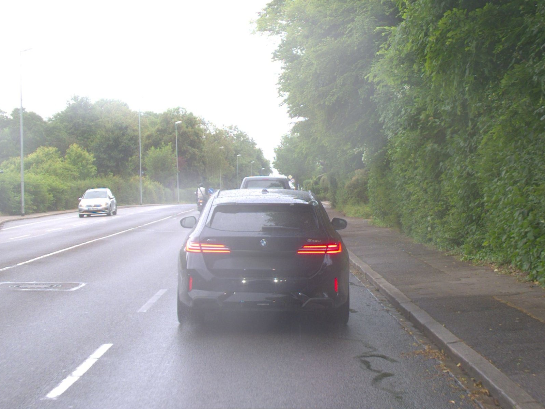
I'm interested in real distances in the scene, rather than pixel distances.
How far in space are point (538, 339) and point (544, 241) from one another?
500 cm

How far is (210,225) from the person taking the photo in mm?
11765

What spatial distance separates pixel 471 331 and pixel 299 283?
1785 mm

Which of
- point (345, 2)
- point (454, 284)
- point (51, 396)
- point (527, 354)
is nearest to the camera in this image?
point (51, 396)

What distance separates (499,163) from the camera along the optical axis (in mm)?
18573

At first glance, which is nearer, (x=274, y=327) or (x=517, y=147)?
(x=274, y=327)

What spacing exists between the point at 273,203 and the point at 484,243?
1021 centimetres

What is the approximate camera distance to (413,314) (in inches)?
566

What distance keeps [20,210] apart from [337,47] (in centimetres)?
4720

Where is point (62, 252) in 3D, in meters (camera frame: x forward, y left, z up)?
(26.45, 4.76, -1.07)

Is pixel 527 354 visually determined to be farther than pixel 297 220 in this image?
No

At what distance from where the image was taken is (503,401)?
27.0 feet

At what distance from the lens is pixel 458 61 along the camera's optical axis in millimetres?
15188

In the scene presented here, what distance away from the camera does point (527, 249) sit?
16472mm

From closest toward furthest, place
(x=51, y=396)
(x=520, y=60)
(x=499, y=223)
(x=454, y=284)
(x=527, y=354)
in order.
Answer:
(x=51, y=396) < (x=527, y=354) < (x=520, y=60) < (x=454, y=284) < (x=499, y=223)

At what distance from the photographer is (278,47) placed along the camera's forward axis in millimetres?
56482

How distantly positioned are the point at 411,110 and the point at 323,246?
649 inches

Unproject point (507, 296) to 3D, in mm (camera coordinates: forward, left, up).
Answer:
(15012, -3019, -1168)

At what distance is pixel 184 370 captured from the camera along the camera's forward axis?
1158 centimetres

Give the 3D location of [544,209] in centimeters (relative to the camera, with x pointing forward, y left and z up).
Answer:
(1511, -352, -6)

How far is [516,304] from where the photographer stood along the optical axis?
14195 millimetres

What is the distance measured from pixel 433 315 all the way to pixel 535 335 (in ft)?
7.65

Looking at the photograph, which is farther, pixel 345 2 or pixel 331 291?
pixel 345 2
